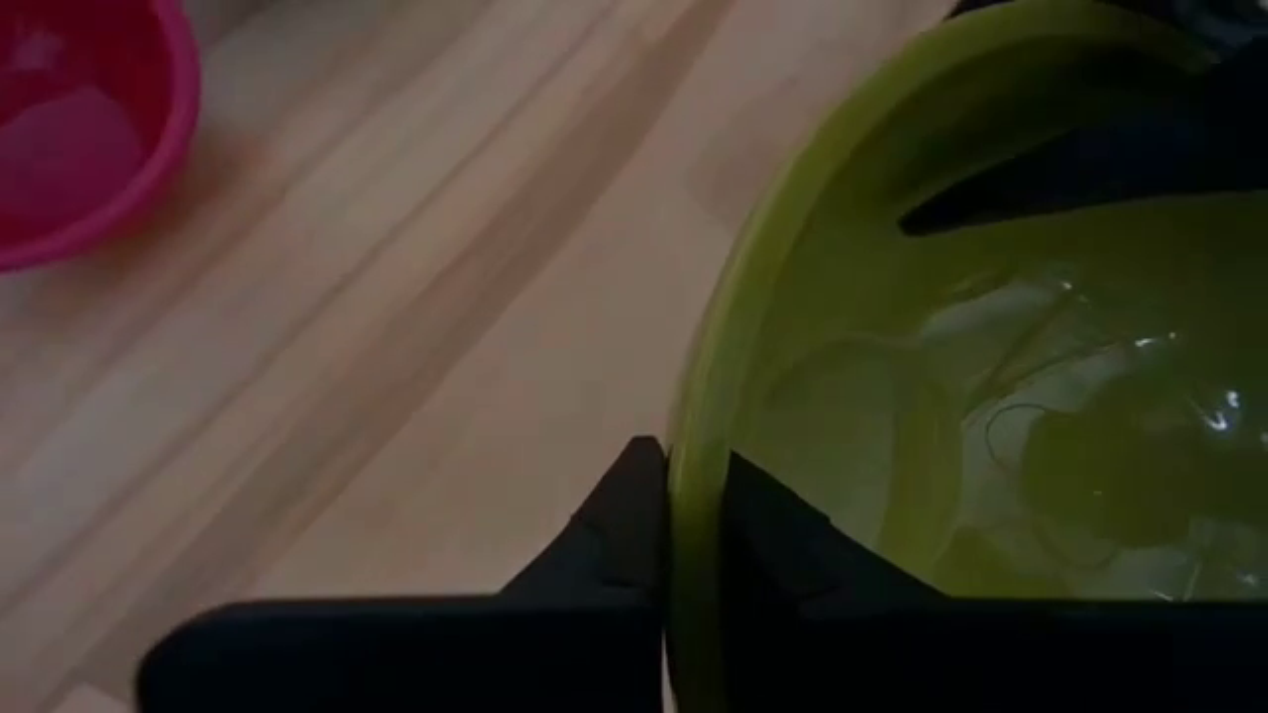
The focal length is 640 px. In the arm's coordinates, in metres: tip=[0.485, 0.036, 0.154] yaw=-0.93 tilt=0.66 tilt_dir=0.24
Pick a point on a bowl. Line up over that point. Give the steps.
Bowl: at (843, 426)
Going straight down, the gripper lands at: (555, 503)
Error right in the picture: about 0.041 m
Error up in the picture: about 0.013 m
Picture right, in the arm's axes = (cos(yaw), sin(yaw)) = (cos(-0.93), sin(-0.93)) = (0.598, -0.802)
Picture up, in the arm's axes = (-sin(yaw), cos(yaw)) = (0.802, 0.598)
Move = error right * picture right + error up * picture up = 0.041 * (0.598, -0.802) + 0.013 * (0.802, 0.598) = (0.035, -0.025) m
Goal = tip + move = (0.485, 0.036) + (0.035, -0.025) = (0.520, 0.011) m
Distance to move = sqrt(0.035^2 + (-0.025)^2) = 0.043 m
Lined up already (within 0.02 m)? 0.043 >= 0.02, so no
